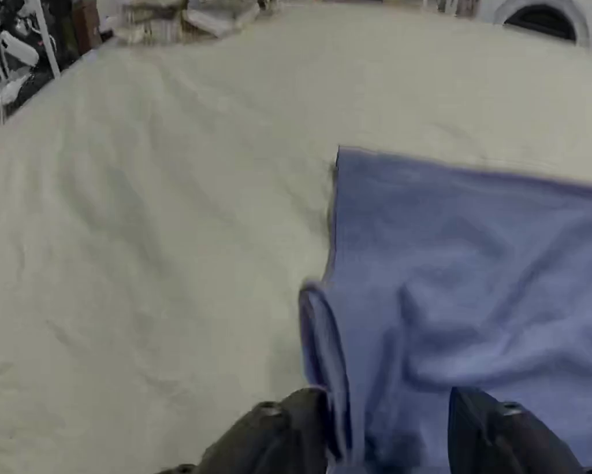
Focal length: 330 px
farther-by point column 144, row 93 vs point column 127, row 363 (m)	0.23
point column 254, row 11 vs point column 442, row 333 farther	point column 254, row 11
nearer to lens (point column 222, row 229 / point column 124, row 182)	point column 222, row 229
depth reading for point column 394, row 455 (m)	0.13
